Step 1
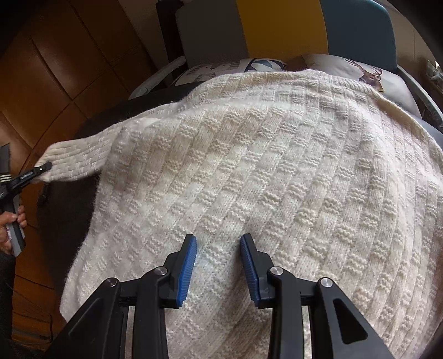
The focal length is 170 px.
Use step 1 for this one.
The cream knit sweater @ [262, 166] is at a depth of 14.8 centimeters.
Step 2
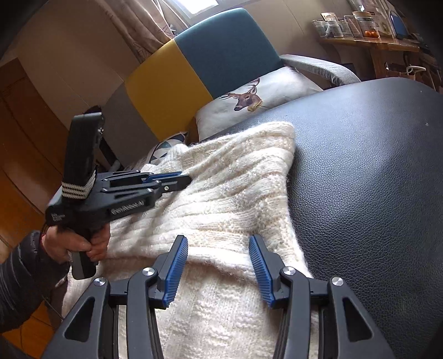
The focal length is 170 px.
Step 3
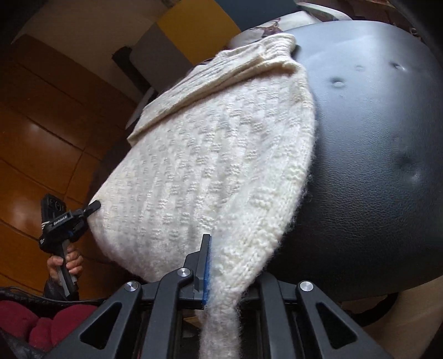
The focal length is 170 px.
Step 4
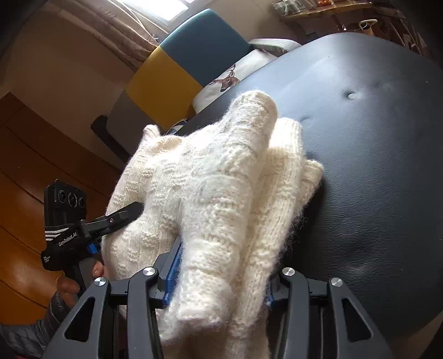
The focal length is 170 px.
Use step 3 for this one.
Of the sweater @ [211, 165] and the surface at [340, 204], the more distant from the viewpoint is the sweater @ [211, 165].
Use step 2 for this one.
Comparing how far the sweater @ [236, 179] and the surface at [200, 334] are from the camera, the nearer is the surface at [200, 334].
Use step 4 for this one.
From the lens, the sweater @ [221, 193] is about 8.4 centimeters away.
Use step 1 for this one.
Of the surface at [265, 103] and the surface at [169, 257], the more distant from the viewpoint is the surface at [265, 103].
